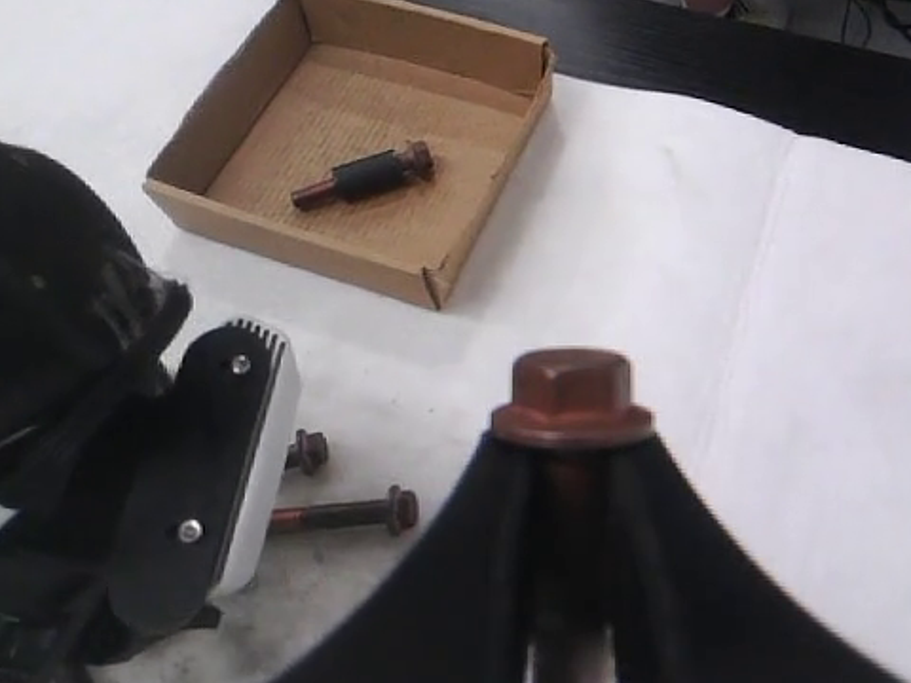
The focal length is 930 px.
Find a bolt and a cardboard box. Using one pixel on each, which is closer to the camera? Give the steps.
Bolt: pixel (570, 391), depth ≈ 11.0 cm
Cardboard box: pixel (420, 33), depth ≈ 52.1 cm
Depths: 11.0 < 52.1
Closer to the camera: bolt
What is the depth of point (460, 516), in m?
0.092
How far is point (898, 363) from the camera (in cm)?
43.3
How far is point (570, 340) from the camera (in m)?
0.445
